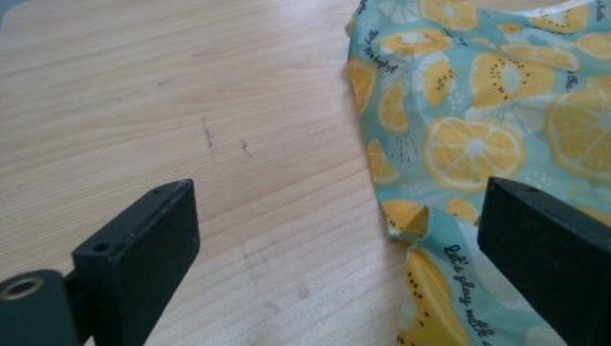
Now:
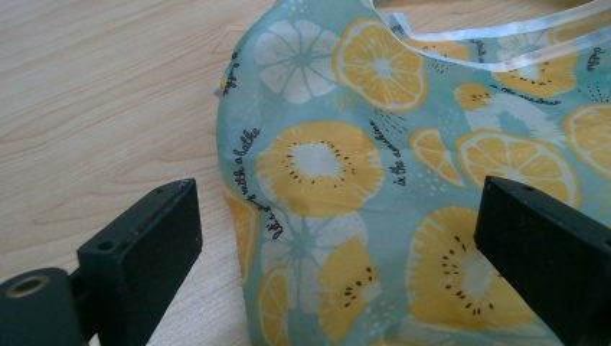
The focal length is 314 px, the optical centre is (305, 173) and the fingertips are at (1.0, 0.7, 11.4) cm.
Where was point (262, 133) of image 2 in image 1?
[380, 33]
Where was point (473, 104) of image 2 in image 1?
[510, 31]
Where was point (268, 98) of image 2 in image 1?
[383, 17]
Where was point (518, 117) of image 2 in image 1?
[542, 38]
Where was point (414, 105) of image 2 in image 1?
[470, 29]
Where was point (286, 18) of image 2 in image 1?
out of view
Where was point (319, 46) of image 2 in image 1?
out of view
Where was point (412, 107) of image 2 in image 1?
[469, 29]
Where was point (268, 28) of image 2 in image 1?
out of view
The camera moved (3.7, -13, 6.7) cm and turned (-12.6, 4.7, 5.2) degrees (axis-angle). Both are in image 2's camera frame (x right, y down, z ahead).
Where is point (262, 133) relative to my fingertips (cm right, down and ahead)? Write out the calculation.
Same point in image 1: (380, 33)
Lens distortion: small
With the camera's turn undone = (380, 33) rotated by (12.6, -4.7, -5.2) degrees = (344, -63)
Parallax in y = -63 - 133 = -196 px
Pixels from centre = -63 - 173 = -236 px
Depth = (focal length × move down - pixels from centre × move ahead) / parallax = (314 × (-13) - (-236) × 6.7) / (-196) = (-4082 - (-1581.2)) / (-196) = -2500.8 / (-196) = 12.8 cm
Right of the camera = (x - centre x) × depth / focal length = (262 - 305) × 12.8 / 314 = -1.8 cm
Down from the camera = (y - centre y) × depth / focal length = (133 - 173) × 12.8 / 314 = -1.6 cm
Offset = (right, down, depth) - fingertips = (-1.8, -1.6, 12.8) - (1.0, 0.7, 11.4) = (-2.8, -2.3, 1.4) cm
Is that point where the fingertips would close? no
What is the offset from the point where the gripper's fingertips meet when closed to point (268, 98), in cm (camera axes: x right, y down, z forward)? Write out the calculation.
Same point in image 1: (383, 17)
Lens distortion: small
With the camera's turn undone = (383, 17) rotated by (12.6, -4.7, -5.2) degrees = (346, -84)
Parallax in y = -84 - 98 = -182 px
Pixels from centre = -84 - 173 = -257 px
Depth = (focal length × move down - pixels from centre × move ahead) / parallax = (314 × (-13) - (-257) × 6.7) / (-182) = (-4082 - (-1721.9)) / (-182) = -2360.1 / (-182) = 13.0 cm
Right of the camera = (x - centre x) × depth / focal length = (268 - 305) × 13.0 / 314 = -1.5 cm
Down from the camera = (y - centre y) × depth / focal length = (98 - 173) × 13.0 / 314 = -3.1 cm
Offset = (right, down, depth) - fingertips = (-1.5, -3.1, 13.0) - (1.0, 0.7, 11.4) = (-2.5, -3.8, 1.6) cm
Is that point where the fingertips would close? no
